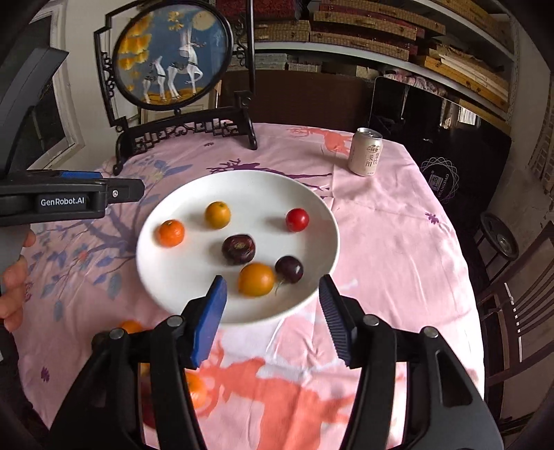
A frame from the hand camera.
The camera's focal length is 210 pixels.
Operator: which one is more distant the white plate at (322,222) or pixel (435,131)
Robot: Pixel (435,131)
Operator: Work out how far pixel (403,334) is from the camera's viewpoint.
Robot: Around 2.7 inches
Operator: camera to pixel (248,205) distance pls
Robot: Around 12.8 inches
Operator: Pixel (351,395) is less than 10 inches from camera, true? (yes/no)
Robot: Yes
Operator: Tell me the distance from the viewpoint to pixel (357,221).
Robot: Around 12.0 inches
